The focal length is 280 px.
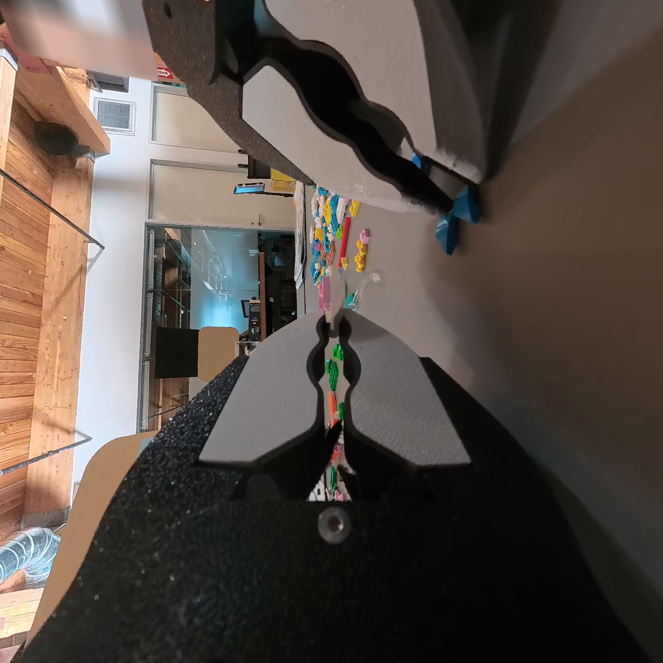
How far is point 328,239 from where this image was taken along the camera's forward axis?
0.310m

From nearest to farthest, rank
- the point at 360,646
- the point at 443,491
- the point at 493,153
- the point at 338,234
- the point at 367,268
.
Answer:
the point at 360,646 < the point at 443,491 < the point at 493,153 < the point at 367,268 < the point at 338,234

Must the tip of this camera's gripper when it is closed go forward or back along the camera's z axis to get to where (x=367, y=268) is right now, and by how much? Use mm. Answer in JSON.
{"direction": "forward", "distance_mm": 61}

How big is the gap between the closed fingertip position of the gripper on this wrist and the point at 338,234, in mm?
155

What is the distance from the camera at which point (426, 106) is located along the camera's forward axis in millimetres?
77

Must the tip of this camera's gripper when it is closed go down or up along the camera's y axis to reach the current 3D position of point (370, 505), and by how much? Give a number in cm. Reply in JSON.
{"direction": "down", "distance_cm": 4.2}

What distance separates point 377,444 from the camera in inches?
2.65

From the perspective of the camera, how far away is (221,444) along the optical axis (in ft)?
0.219

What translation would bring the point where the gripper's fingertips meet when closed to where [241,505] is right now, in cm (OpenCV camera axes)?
(-1.7, 4.2, -9.1)

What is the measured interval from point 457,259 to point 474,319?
25 millimetres

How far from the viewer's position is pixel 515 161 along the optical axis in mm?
81

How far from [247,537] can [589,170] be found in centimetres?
10.3

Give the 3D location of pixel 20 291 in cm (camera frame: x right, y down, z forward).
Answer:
(-340.4, -43.3, 304.5)

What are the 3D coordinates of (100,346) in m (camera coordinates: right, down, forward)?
(-2.901, 0.193, 3.496)

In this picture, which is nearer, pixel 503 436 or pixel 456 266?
pixel 503 436

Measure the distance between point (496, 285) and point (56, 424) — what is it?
4616 mm

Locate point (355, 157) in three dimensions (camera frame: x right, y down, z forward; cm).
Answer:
(0.9, -6.3, 10.1)

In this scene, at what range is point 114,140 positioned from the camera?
387.2 centimetres

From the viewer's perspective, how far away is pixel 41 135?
3.214m

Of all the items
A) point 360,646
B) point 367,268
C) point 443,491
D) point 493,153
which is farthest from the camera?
point 367,268

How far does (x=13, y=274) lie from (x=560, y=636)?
4546 millimetres

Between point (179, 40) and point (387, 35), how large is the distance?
8.5 cm

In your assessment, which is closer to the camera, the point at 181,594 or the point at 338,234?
the point at 181,594

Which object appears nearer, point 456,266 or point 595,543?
point 595,543

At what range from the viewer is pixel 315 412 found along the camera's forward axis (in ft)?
0.247

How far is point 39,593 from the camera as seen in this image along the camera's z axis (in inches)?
82.68

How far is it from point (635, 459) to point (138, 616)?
0.091 metres
